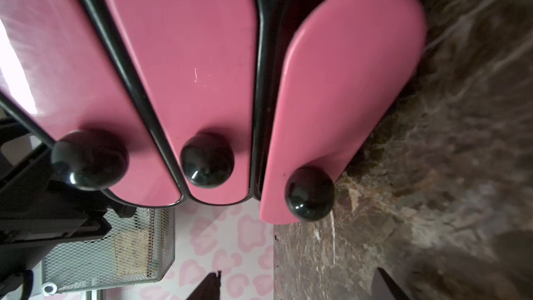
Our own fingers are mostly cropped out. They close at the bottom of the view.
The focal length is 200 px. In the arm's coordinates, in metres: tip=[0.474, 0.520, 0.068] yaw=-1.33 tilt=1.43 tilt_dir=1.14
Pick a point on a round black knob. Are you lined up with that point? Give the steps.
Round black knob: at (309, 194)
Spot straight below the gripper: (391, 281)
Offset right in the image ≈ -0.009 m
Offset up in the image ≈ 0.040 m
Image right, in the arm's axes = (cos(yaw), sin(yaw)) = (cos(-1.33), sin(-1.33)) = (0.238, -0.971)
Image up, in the arm's axes = (-sin(yaw), cos(yaw)) = (0.971, 0.238)
Move = offset right × image right + offset up × image up = -0.009 × (0.238, -0.971) + 0.040 × (0.971, 0.238) = (0.037, 0.018) m
Goal = tip + move = (0.474, 0.520) + (0.037, 0.018) = (0.511, 0.538) m
Length of the move = √(0.037² + 0.018²) = 0.041 m
Lined up (within 0.02 m)? 0.041 ≥ 0.02, so no
